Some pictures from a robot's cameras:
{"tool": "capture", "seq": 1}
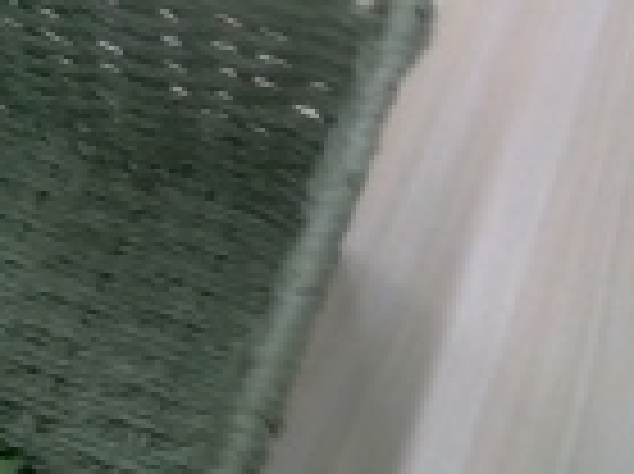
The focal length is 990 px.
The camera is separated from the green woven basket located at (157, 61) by 23.2 centimetres.
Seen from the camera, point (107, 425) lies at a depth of 25.9 centimetres.
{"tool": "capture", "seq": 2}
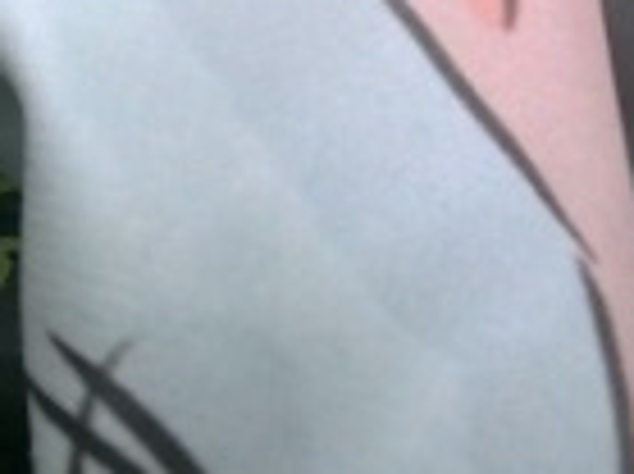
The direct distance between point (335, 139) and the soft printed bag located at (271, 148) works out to 0.4 centimetres.
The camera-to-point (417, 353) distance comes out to 6.2 centimetres.
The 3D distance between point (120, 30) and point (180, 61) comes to 0.5 centimetres.
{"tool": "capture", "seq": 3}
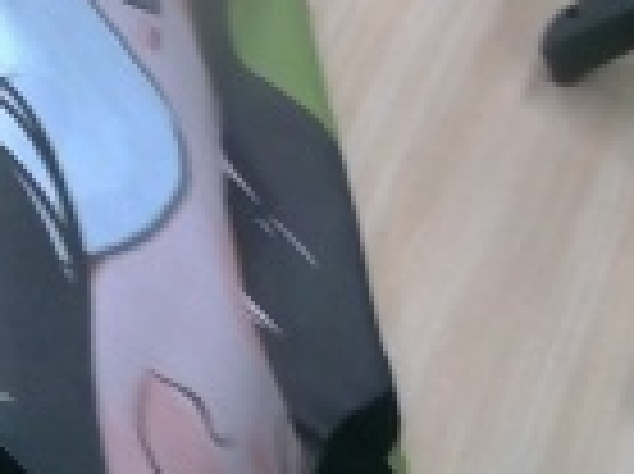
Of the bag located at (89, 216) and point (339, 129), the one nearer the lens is the bag located at (89, 216).
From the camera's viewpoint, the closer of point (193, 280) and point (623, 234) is point (193, 280).
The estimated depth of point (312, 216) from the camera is 20.9 centimetres.
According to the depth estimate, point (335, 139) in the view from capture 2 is 6.3 centimetres from the camera.
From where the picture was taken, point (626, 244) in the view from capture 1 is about 31.4 centimetres away.
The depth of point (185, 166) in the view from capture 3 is 12.9 centimetres.
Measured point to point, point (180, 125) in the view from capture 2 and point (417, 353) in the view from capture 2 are 2.1 centimetres apart.
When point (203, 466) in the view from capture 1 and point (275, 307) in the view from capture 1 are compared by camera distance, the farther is point (203, 466) in the view from capture 1.
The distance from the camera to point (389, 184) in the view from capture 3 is 23.9 centimetres.
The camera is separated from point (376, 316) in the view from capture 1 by 29.1 centimetres.
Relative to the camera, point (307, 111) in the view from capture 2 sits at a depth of 6.3 centimetres.
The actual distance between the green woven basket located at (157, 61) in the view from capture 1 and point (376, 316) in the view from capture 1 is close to 10.3 centimetres.
